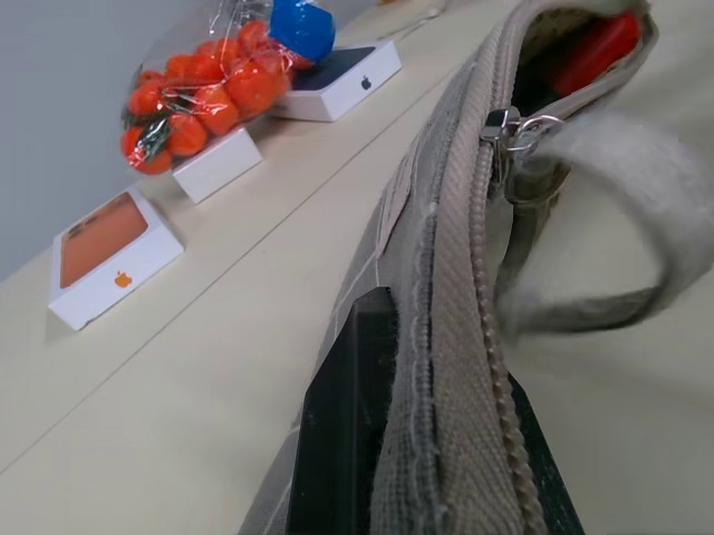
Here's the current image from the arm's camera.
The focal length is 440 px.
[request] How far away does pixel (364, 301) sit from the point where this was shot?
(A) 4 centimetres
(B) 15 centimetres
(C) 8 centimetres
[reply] (C)
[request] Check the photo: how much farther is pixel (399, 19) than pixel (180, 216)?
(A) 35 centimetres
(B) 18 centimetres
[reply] (B)
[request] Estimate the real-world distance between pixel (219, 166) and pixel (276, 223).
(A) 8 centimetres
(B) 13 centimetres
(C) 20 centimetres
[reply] (B)
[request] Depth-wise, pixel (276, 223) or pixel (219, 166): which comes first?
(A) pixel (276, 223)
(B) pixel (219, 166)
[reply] (A)
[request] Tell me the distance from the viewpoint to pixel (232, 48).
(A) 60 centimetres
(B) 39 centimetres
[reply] (B)
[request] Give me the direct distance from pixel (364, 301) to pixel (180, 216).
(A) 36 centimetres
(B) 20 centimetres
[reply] (A)
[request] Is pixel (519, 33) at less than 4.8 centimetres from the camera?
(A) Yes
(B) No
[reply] (B)
